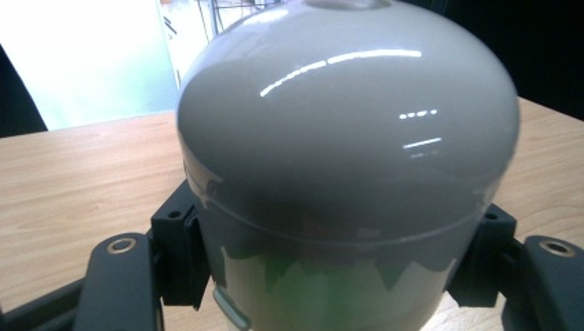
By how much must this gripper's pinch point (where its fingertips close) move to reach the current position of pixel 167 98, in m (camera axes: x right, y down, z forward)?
(-0.702, -0.379, 1.539)

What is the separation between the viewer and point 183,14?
130.95 inches

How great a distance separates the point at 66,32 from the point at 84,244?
149.9cm

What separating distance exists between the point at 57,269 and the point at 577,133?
1.990 feet

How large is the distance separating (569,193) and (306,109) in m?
0.382

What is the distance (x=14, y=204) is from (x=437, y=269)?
393 millimetres

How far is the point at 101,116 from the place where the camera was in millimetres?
1572

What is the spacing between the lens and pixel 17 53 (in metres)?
1.294

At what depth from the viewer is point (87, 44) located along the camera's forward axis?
1.376 metres

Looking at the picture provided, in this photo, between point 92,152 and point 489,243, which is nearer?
point 489,243

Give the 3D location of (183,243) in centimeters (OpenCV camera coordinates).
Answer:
(-2.7, 1.9, 7.4)

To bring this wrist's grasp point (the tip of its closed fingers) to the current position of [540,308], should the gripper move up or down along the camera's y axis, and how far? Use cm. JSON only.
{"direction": "down", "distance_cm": 1.9}

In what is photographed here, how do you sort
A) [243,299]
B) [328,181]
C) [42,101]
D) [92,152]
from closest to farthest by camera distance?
[328,181]
[243,299]
[92,152]
[42,101]

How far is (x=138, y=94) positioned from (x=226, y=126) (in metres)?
1.772

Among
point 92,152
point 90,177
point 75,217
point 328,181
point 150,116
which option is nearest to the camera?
point 328,181

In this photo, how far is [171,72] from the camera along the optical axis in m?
1.589

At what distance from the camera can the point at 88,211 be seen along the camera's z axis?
0.291m

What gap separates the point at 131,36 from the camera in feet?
4.675

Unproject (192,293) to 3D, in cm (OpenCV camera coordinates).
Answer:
(-2.6, 3.3, 7.8)

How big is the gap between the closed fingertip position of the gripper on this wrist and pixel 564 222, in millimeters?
291

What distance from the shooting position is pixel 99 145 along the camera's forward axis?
15.36 inches

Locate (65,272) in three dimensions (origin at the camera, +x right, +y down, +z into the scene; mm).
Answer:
(-181, 85, 237)

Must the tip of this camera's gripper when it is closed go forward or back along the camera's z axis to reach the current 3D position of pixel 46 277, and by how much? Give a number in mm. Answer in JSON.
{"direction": "forward", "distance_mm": 120}

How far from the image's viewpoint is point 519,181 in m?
0.320

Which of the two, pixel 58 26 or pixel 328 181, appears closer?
pixel 328 181

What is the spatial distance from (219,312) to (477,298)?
0.589 ft

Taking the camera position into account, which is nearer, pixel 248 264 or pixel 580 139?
pixel 248 264
